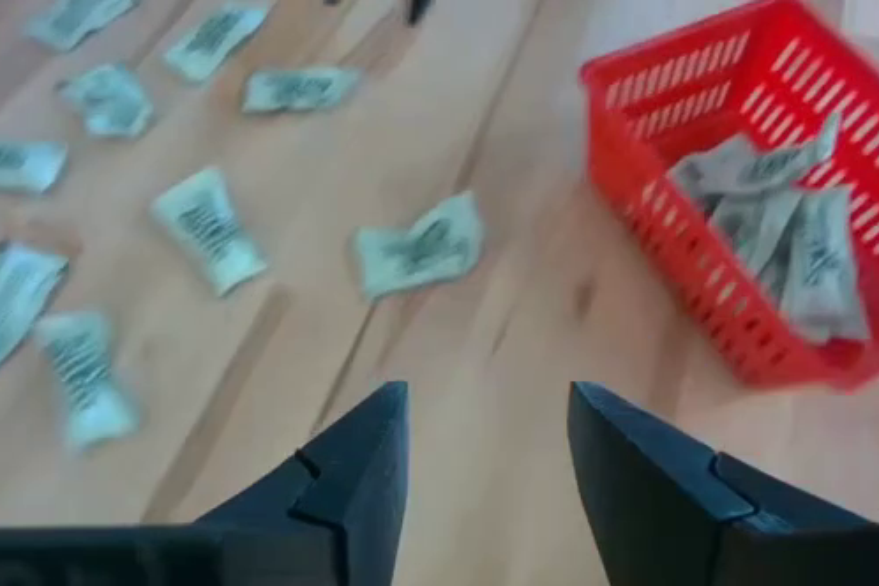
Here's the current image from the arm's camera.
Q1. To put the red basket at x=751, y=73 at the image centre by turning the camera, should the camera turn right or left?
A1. right

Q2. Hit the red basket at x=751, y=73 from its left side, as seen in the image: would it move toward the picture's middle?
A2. no

